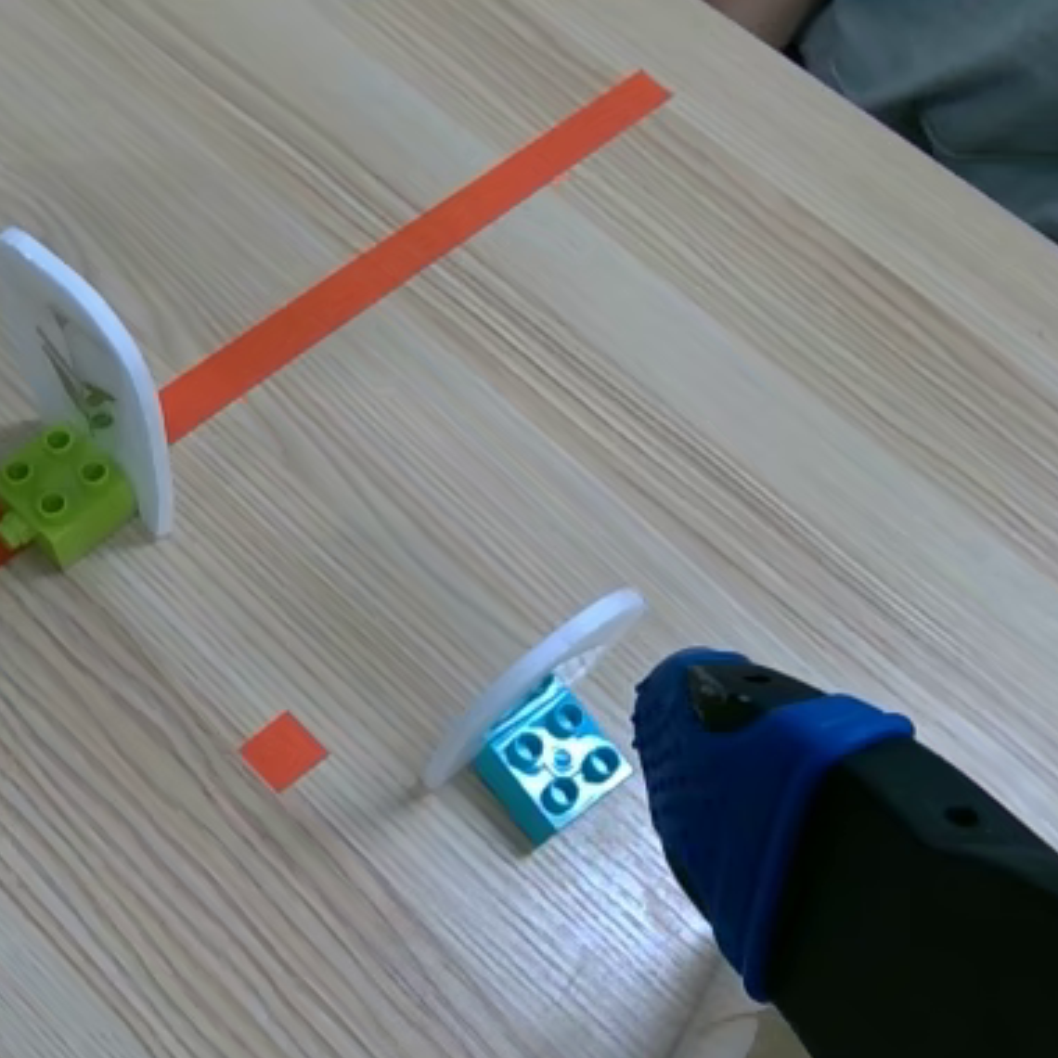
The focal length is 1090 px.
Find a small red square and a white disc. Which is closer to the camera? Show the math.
Small red square: pixel (279, 750), depth ≈ 33.1 cm
White disc: pixel (76, 352), depth ≈ 29.7 cm
Depths: 29.7 < 33.1
Answer: white disc
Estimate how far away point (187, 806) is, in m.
0.321
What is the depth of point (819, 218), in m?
0.450
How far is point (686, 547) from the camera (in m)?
0.378
